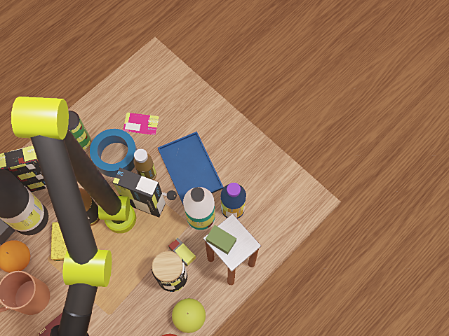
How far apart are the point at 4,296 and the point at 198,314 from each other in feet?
1.421

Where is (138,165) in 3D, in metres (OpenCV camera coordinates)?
(-0.201, -0.006, 1.392)

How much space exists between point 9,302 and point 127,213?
12.92 inches

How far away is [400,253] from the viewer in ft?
7.589

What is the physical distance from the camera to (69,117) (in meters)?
1.408

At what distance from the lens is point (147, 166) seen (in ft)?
4.587

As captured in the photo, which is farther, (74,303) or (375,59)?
(375,59)

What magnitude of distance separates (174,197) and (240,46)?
4.360ft

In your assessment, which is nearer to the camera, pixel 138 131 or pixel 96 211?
pixel 96 211

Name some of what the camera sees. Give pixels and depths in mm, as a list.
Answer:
- card (140, 123): 1548 mm
- jar (169, 271): 1274 mm

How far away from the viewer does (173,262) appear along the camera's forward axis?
50.40 inches

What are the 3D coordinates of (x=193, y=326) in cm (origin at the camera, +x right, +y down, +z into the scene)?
(-6.8, 35.1, 131.3)

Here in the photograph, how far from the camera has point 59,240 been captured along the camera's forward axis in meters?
1.412

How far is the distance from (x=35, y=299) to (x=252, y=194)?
0.564 metres

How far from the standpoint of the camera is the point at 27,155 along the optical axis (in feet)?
4.368

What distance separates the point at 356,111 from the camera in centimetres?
252.5

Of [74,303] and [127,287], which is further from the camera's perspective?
[127,287]

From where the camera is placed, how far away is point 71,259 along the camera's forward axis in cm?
89.3
